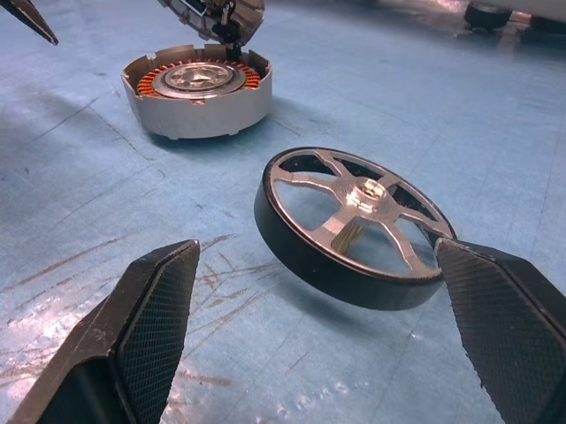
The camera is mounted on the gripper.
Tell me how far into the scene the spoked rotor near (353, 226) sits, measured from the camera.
Roughly 13.8cm
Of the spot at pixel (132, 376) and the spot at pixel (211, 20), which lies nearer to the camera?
The spot at pixel (132, 376)
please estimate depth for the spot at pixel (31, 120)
Roughly 24.7cm
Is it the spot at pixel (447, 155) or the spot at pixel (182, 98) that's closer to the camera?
The spot at pixel (182, 98)
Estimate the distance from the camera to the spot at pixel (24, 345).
Roughly 12.5cm
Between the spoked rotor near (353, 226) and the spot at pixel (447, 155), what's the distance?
Roughly 13.1cm
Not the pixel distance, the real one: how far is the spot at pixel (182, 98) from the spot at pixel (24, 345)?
Roughly 13.9cm
